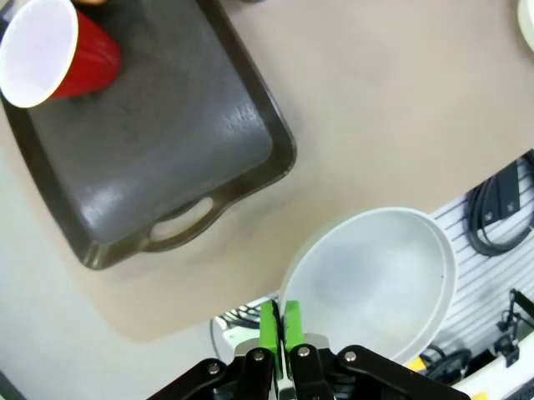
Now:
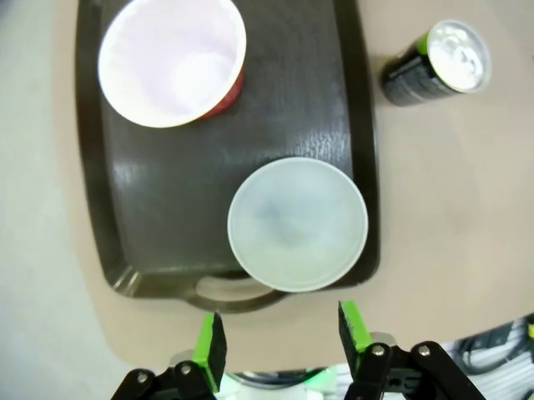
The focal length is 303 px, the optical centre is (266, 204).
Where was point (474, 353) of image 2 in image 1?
[489, 230]
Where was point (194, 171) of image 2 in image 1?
[111, 135]
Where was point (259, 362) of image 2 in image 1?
[241, 294]
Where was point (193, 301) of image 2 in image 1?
[149, 248]
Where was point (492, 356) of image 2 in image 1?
[512, 228]
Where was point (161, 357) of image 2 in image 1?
[157, 322]
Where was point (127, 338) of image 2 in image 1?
[124, 316]
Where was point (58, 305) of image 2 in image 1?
[65, 313]
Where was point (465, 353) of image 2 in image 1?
[479, 232]
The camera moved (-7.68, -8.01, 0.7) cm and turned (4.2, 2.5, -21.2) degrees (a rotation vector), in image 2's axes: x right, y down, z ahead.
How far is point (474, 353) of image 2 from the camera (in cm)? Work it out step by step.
Match in image 1: (489, 230)
Lens distortion: too large to triangulate
Depth ≈ 46.8 cm
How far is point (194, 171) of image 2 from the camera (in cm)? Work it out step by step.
Match in image 1: (111, 135)
Lens distortion: too large to triangulate
Depth ≈ 28.9 cm
